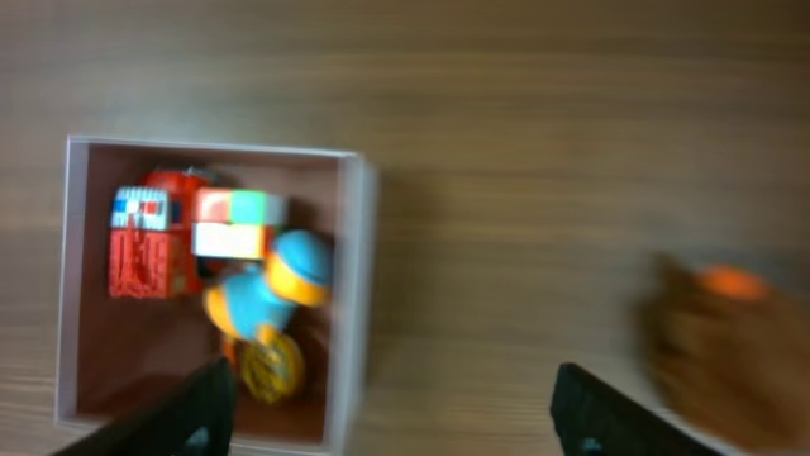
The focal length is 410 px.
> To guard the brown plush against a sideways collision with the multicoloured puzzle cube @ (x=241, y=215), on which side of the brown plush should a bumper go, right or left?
Left
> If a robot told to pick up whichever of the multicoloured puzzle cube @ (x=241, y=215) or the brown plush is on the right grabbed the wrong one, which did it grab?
The multicoloured puzzle cube
